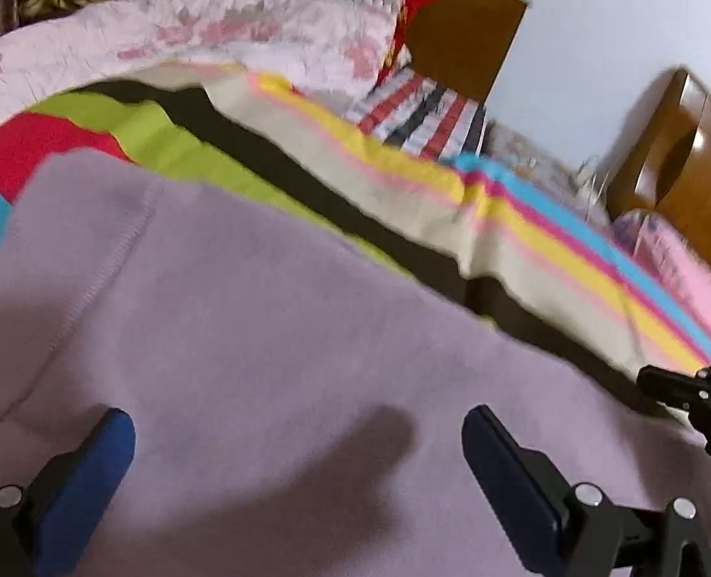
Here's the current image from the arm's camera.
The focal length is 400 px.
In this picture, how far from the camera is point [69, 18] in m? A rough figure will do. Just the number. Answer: 0.60
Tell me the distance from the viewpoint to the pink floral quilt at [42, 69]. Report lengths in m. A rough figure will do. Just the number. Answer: 0.36
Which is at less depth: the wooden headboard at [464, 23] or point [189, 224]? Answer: point [189, 224]
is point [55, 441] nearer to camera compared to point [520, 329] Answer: yes
